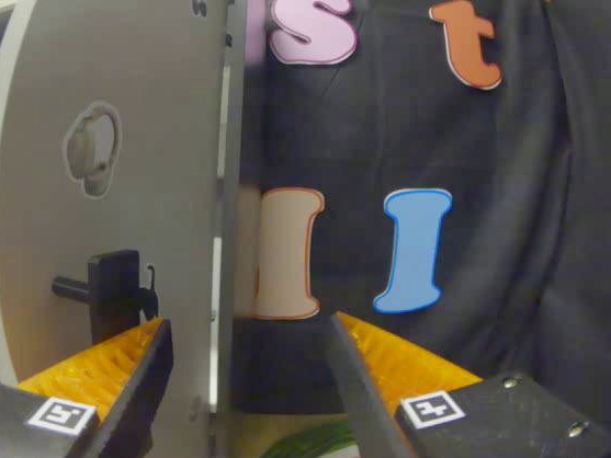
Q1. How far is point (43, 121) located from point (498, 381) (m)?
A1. 0.179 m.

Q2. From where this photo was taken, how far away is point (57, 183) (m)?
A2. 0.112 m.

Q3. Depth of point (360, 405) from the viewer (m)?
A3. 0.098 m.

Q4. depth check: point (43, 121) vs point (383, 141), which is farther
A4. Point (383, 141).

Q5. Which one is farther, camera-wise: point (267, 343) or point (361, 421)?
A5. Point (267, 343).

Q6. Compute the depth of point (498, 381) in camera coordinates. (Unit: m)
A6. 0.082 m.

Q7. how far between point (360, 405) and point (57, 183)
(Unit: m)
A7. 0.142 m.

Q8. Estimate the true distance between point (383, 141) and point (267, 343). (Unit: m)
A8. 0.572 m.

